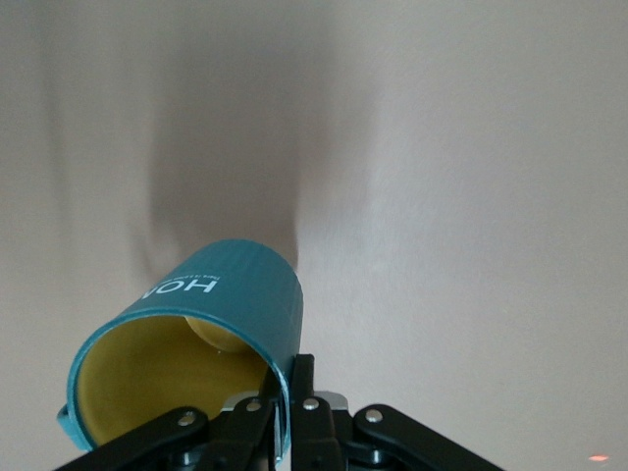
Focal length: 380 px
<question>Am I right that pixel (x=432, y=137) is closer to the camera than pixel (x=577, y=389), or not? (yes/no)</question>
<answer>Yes.</answer>
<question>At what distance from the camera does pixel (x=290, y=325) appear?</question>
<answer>15.9 cm.</answer>
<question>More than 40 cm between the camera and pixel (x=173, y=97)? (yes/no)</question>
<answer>No.</answer>
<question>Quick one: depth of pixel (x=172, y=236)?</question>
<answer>25.0 cm.</answer>
